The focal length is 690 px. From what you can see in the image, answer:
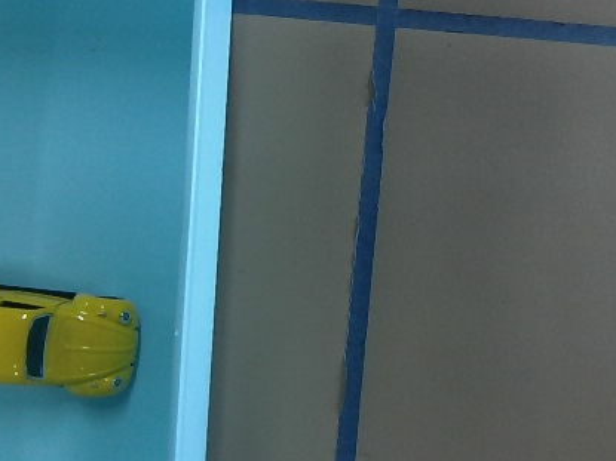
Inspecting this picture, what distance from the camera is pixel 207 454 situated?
14.22 inches

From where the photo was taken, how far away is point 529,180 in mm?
353

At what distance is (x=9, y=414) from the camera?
36.4cm

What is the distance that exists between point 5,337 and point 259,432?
0.13 meters

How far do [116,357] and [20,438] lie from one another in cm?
7.5

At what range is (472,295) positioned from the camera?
0.35m

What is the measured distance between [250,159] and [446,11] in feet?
0.42

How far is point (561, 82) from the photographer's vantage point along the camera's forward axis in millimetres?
352

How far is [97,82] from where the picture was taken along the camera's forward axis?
1.186 ft

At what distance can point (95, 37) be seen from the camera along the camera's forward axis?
0.36 m

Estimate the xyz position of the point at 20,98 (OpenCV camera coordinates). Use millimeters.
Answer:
(-149, -69, 363)

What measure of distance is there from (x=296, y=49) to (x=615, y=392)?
24.4cm

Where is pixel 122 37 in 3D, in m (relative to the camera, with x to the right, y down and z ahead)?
(-0.096, -0.101, 0.361)

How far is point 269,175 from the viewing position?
14.15 inches

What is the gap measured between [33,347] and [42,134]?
0.11m

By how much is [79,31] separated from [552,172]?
258mm

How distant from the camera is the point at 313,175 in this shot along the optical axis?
1.176 ft

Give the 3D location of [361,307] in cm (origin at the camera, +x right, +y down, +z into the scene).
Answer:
(2.8, 4.0, 35.7)
